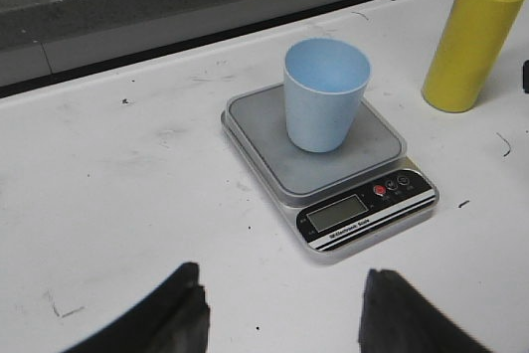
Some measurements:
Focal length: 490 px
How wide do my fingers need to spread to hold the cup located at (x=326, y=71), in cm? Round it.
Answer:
6 cm
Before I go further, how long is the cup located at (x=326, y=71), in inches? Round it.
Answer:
4 in
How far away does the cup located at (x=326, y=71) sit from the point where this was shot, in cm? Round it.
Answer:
45 cm
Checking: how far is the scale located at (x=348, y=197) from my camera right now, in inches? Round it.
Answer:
18 in
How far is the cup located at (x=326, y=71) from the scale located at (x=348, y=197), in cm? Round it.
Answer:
12 cm
